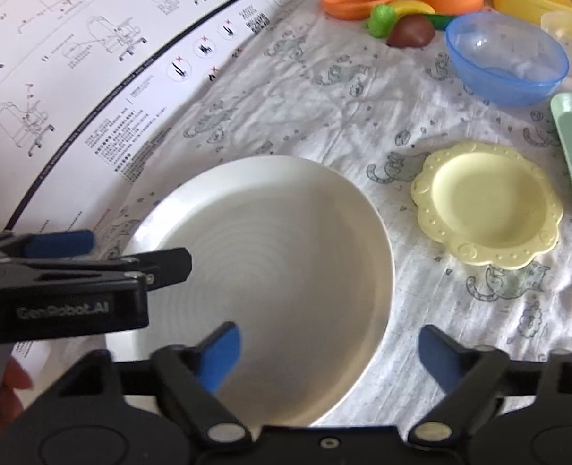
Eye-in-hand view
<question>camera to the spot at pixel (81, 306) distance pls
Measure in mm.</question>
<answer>Its depth is about 103 millimetres.</answer>
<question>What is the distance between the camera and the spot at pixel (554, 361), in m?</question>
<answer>About 0.067 metres from the camera.</answer>
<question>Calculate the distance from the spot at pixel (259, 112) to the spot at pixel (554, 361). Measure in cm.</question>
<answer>They're about 29.1 centimetres apart.</answer>
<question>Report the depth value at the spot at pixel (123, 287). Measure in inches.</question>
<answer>It's about 4.4 inches away.</answer>
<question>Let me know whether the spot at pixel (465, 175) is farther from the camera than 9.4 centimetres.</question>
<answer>Yep.</answer>
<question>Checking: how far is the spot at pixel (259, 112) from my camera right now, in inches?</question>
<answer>Roughly 11.9 inches from the viewpoint.</answer>
